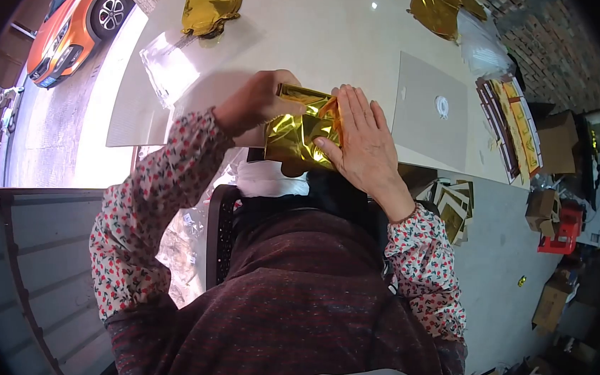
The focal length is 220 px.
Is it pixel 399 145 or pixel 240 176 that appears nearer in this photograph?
pixel 399 145

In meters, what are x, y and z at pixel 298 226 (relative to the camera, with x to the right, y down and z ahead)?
(-0.003, 0.075, 0.414)

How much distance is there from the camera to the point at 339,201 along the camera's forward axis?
46.3cm

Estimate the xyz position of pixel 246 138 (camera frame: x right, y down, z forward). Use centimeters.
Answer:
(-7.5, -6.9, 29.7)

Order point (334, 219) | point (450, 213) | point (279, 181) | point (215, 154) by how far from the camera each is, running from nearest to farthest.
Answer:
point (215, 154) → point (334, 219) → point (279, 181) → point (450, 213)

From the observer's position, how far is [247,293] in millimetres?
233

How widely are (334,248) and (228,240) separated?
0.891 feet

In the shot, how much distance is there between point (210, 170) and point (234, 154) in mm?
888

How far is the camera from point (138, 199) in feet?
0.641

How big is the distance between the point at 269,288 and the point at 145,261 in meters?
0.161

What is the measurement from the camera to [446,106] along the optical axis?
1.031 ft

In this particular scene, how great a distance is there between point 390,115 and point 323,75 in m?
0.125

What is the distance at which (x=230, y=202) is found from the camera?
0.491 m

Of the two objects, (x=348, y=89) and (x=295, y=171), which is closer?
(x=348, y=89)

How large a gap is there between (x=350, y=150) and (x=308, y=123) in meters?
0.070

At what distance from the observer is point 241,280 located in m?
0.265

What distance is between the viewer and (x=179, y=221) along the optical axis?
1114 mm

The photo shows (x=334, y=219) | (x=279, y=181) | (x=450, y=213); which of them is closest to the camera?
(x=334, y=219)

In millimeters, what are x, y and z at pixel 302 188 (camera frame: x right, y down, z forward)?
(5, 3, 522)

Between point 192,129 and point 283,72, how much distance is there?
0.456 feet

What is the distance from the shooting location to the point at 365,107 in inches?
11.88

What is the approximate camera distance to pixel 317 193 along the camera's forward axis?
19.90 inches

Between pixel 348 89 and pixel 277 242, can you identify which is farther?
pixel 277 242
